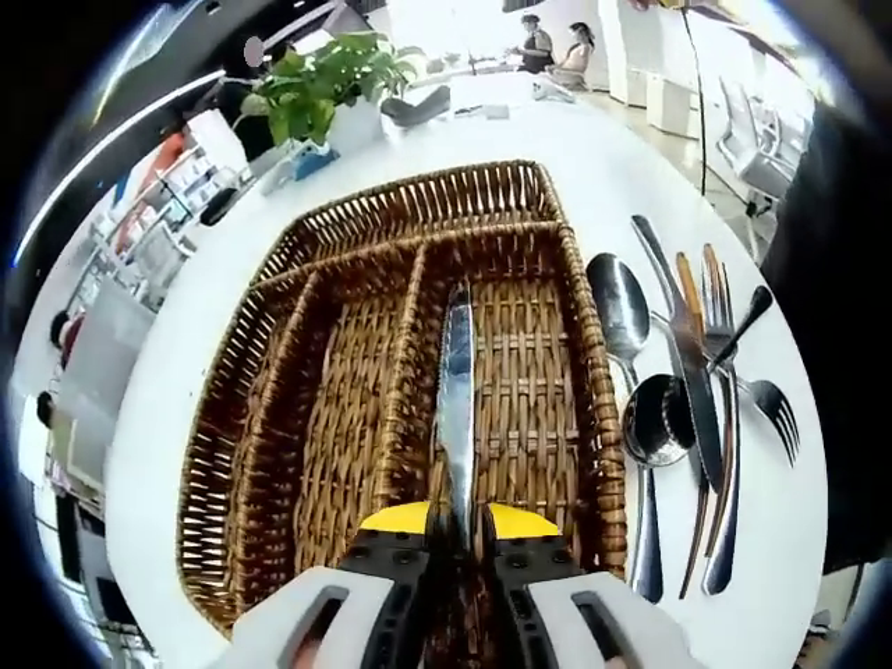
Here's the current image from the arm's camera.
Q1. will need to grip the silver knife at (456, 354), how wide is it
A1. 0.7 inches

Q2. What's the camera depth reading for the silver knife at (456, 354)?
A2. 6.3 inches

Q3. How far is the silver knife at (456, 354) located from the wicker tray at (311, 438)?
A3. 4.2 inches

